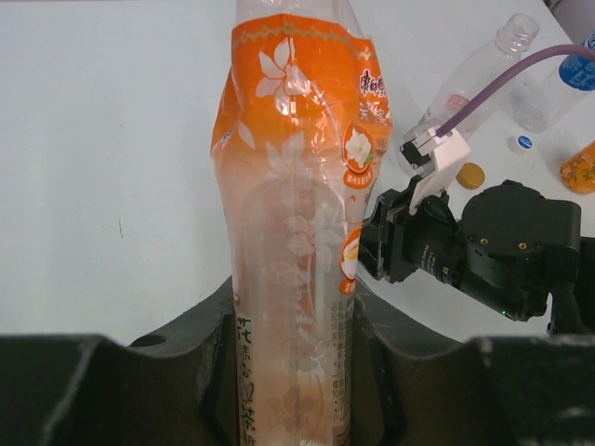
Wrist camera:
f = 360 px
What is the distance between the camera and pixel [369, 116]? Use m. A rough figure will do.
0.09 m or so.
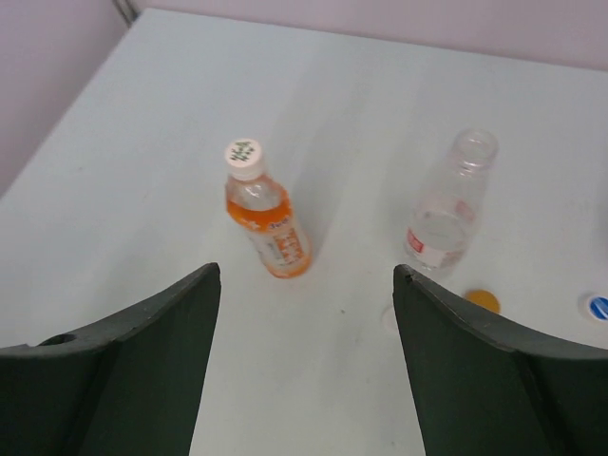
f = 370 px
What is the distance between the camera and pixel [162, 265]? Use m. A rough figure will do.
0.50 m or so.
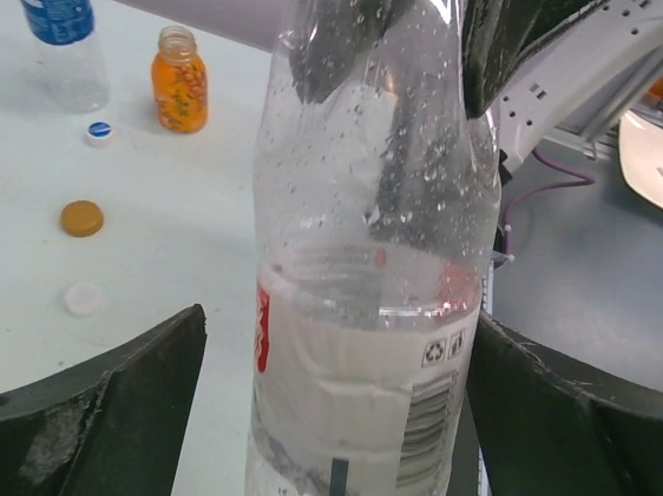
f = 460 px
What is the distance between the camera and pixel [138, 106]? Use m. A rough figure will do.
0.59 m or so.
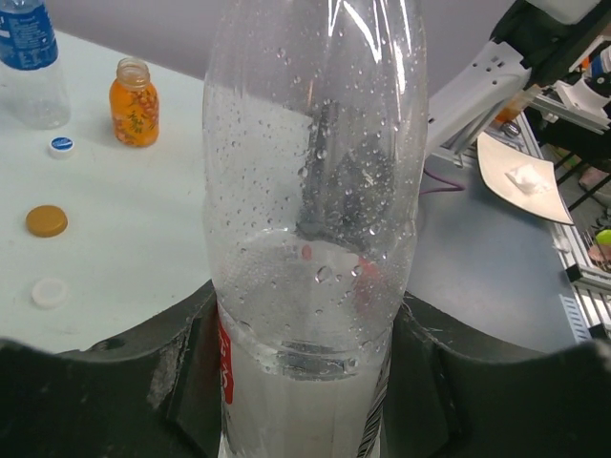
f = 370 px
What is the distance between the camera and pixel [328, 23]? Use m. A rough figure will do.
0.07 m or so.
